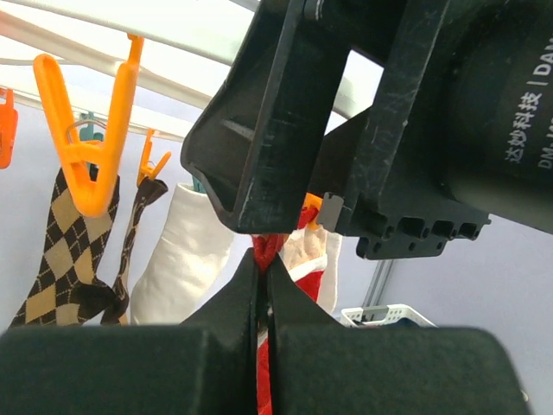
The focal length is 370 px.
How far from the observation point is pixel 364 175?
0.092 m

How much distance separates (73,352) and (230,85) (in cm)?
11.1

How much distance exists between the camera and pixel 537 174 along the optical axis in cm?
7.8

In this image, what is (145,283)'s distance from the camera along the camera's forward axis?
48.2cm

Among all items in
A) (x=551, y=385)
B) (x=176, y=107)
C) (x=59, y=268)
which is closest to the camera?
(x=59, y=268)

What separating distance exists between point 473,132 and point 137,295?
1.568ft

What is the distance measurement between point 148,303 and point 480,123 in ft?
1.547

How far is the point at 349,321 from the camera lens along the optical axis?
2.460 feet

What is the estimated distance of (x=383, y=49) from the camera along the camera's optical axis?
0.323 ft

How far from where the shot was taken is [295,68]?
0.090 meters

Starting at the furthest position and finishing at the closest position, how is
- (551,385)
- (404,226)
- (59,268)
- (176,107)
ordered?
(551,385), (176,107), (59,268), (404,226)

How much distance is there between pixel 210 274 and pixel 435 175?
1.289ft

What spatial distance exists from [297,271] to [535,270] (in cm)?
61.6

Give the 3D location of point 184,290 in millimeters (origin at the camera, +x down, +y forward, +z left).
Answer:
(105, 470, 118)

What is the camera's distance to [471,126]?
8.5cm

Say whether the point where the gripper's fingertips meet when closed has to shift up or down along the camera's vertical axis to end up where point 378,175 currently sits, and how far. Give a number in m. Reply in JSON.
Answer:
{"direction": "up", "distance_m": 0.028}

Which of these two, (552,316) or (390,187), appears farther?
(552,316)

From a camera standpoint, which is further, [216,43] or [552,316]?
[552,316]

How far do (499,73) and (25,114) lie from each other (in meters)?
0.531

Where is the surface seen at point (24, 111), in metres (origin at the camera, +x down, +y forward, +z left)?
(-0.119, 0.456, 0.315)

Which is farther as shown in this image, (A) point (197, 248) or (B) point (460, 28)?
(A) point (197, 248)

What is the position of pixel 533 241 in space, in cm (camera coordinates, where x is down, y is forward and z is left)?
(6.4, 69.7, -48.1)

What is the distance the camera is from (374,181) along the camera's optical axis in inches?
3.55

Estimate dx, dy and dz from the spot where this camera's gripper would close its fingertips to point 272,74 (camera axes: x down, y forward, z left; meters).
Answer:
(-0.053, -0.058, -0.004)

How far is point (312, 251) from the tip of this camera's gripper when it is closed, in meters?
0.154

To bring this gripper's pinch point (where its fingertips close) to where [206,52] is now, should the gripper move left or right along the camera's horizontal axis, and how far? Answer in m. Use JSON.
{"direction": "left", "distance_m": 0.020}

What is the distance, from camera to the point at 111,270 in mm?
581
